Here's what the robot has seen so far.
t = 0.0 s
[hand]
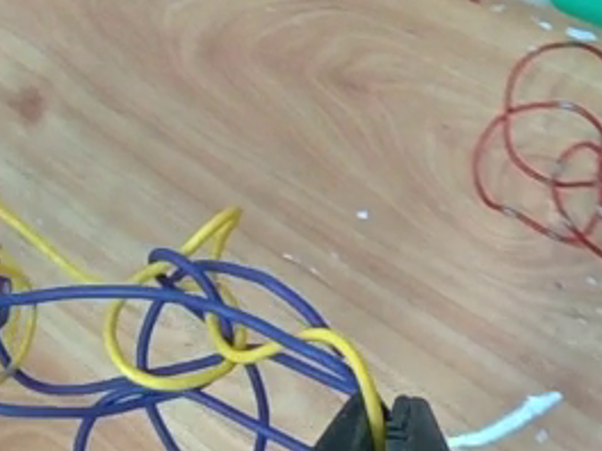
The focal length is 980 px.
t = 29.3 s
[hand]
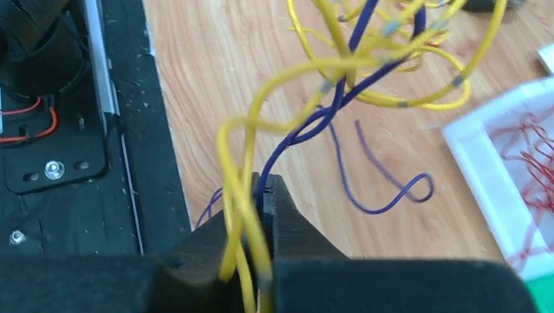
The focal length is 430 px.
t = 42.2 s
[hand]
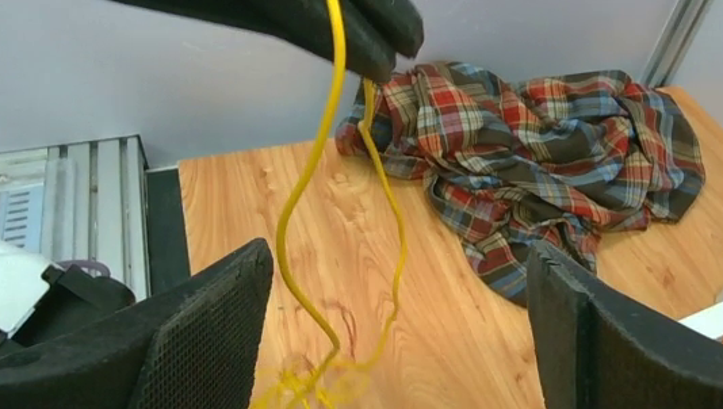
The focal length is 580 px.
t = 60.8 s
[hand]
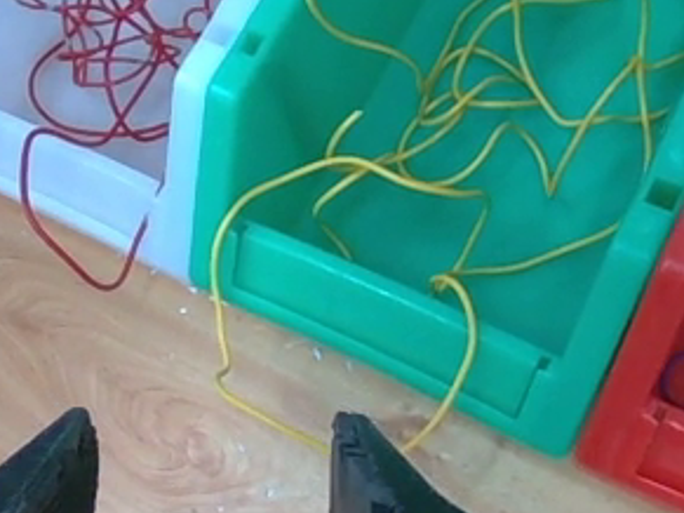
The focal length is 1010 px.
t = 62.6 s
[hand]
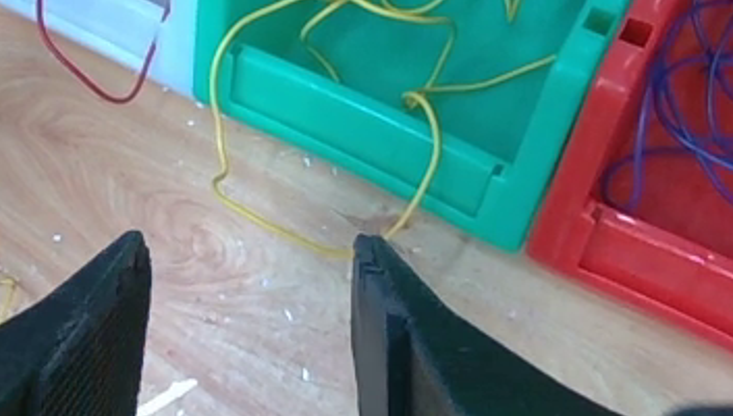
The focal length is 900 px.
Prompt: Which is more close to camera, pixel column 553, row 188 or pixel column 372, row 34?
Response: pixel column 553, row 188

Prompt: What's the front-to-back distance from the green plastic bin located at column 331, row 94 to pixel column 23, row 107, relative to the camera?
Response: about 7.0cm

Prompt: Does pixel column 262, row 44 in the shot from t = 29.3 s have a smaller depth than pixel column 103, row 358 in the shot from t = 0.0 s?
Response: no

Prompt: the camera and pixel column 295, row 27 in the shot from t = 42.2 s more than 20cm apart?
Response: no

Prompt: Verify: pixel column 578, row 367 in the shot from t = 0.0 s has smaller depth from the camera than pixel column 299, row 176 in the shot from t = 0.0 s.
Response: yes

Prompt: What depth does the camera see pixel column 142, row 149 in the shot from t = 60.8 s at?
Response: about 35.1cm

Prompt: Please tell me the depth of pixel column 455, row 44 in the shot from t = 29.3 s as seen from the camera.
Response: about 39.6cm

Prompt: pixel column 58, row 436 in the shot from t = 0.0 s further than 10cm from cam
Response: yes

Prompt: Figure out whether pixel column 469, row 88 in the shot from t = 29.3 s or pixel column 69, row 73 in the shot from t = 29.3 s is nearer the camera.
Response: pixel column 69, row 73 in the shot from t = 29.3 s

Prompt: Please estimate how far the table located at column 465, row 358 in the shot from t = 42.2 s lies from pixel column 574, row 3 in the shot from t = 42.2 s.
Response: about 46.8cm

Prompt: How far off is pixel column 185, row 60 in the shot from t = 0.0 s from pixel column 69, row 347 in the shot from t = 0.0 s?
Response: about 10.1cm

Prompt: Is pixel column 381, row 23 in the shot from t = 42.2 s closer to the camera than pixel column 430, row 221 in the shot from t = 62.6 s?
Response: yes

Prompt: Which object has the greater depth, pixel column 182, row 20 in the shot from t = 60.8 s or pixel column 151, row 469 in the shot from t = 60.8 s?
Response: pixel column 182, row 20 in the shot from t = 60.8 s

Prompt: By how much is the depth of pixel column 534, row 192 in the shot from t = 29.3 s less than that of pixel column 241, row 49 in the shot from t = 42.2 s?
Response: 29.1cm

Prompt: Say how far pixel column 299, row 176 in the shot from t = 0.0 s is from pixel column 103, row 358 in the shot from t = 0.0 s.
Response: about 8.7cm

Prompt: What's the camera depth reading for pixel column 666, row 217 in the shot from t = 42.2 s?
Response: about 62.3cm

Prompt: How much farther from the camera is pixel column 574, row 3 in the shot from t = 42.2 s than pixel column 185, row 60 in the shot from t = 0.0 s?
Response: 37.1cm

